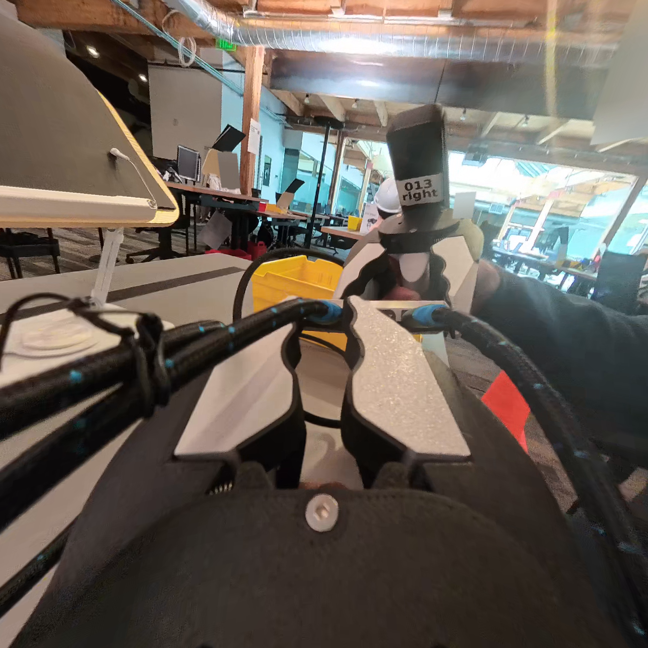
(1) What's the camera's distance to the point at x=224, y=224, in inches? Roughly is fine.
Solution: 141 inches.
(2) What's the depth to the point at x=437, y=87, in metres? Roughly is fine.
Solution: 3.44 metres.
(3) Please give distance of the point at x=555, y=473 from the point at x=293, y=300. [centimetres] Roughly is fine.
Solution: 171 centimetres.
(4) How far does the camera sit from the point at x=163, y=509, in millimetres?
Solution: 53 millimetres.
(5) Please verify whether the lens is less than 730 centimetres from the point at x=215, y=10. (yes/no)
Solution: Yes.
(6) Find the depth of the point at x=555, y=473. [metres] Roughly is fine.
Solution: 1.24 metres.
